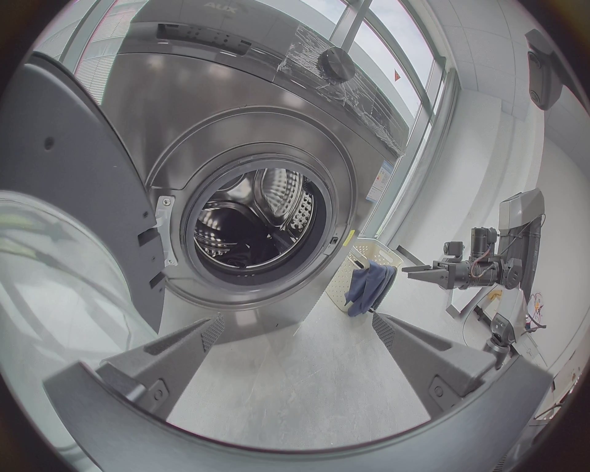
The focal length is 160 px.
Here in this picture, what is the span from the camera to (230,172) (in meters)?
0.212

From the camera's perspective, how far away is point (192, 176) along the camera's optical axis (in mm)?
194

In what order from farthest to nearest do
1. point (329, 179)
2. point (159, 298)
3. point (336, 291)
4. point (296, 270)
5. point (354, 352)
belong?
point (336, 291)
point (354, 352)
point (296, 270)
point (329, 179)
point (159, 298)

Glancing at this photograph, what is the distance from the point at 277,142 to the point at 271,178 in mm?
353

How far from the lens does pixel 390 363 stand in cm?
58.9

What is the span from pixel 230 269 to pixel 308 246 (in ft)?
0.720

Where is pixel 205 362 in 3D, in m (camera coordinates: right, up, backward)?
(-0.301, -0.429, -0.402)

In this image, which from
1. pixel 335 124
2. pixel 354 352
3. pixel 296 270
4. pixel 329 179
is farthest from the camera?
pixel 354 352

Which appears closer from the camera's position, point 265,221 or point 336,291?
point 265,221

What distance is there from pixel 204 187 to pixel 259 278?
0.919 feet

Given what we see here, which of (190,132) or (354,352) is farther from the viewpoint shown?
(354,352)

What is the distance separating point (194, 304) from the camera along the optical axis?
0.313 meters

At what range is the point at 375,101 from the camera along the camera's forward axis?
0.773 feet

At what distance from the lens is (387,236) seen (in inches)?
79.63

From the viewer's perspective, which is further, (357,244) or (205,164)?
(357,244)

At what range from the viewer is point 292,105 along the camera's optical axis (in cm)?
19.1

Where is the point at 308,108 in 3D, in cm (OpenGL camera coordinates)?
(2.1, 19.3, -20.1)

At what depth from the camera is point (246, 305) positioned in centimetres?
41.1

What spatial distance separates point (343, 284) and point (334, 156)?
69.8 cm

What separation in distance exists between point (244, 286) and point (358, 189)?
0.362 meters

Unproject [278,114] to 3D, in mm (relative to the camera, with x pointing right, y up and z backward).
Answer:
(-24, 174, -195)

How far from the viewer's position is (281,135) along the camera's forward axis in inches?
8.63

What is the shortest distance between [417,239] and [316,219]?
91.41 inches
